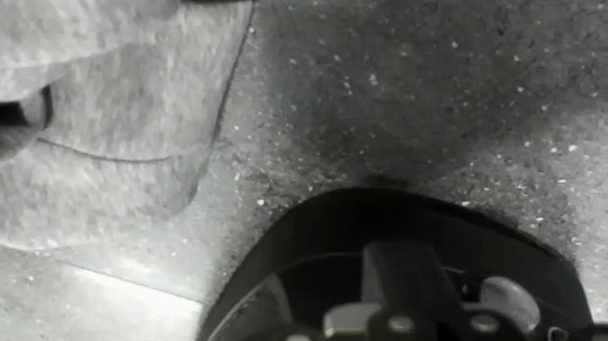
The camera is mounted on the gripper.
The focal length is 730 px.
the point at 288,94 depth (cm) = 30.0
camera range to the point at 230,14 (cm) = 25.8
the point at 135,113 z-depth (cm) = 26.6
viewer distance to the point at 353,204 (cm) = 31.9
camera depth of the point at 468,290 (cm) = 27.9
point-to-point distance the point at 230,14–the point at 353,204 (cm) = 10.3
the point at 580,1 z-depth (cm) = 26.0
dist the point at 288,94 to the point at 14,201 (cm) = 11.7
